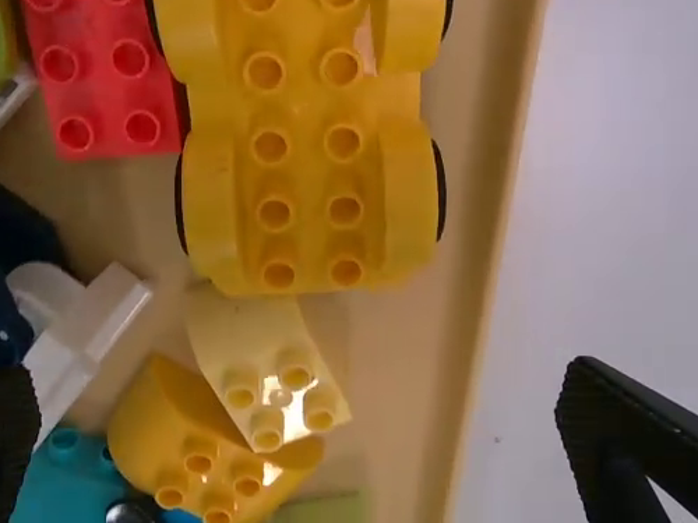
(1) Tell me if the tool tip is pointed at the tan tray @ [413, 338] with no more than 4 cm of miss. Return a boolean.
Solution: false
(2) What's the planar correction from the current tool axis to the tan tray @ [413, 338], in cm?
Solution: 3.6 cm right; 4.1 cm down
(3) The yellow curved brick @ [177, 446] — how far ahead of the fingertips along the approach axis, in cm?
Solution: approx. 3.9 cm
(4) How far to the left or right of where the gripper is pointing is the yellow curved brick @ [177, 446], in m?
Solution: 0.035 m left
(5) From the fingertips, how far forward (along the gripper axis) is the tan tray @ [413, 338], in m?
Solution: approx. 0.061 m
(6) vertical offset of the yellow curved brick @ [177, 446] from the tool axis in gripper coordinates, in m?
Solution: 0.062 m down
